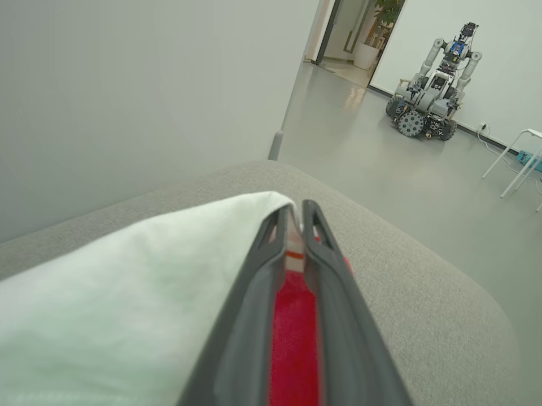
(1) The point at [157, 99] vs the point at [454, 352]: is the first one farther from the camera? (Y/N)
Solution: Y
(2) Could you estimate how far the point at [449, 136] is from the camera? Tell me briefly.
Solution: About 249.1 cm.
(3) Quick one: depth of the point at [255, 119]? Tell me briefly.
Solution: Around 85.8 cm.
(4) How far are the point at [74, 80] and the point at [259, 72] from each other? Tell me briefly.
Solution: Just about 44.9 cm.
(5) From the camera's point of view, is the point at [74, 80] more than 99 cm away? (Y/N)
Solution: N
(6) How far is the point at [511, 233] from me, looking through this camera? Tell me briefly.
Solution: The depth is 149.2 cm.
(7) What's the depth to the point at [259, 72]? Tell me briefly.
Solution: Roughly 75.2 cm.
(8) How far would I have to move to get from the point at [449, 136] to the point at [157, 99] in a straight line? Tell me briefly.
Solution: ~274.9 cm
